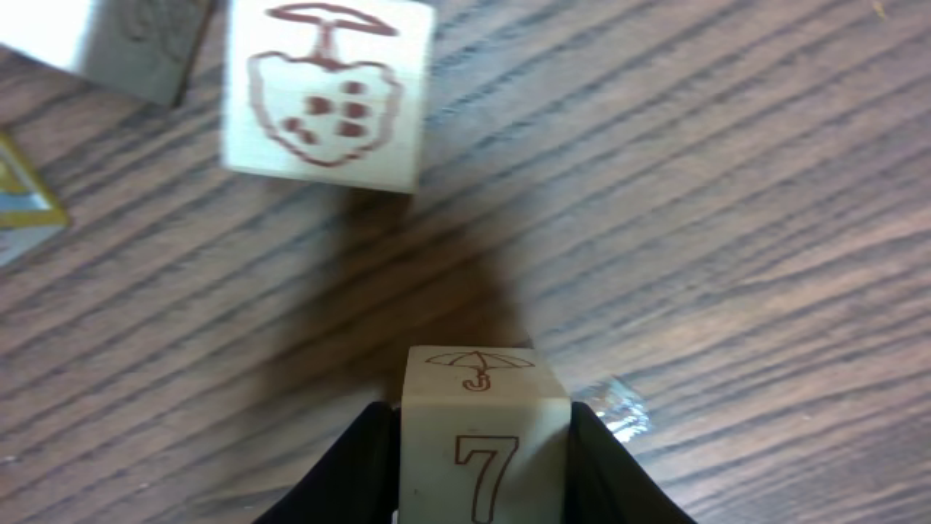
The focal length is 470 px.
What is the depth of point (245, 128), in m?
0.074
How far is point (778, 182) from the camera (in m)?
0.112
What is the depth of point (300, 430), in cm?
11.2
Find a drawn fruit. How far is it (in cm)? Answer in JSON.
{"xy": [328, 121], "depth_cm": 7.4}
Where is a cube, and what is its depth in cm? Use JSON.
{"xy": [486, 406], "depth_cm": 8.2}
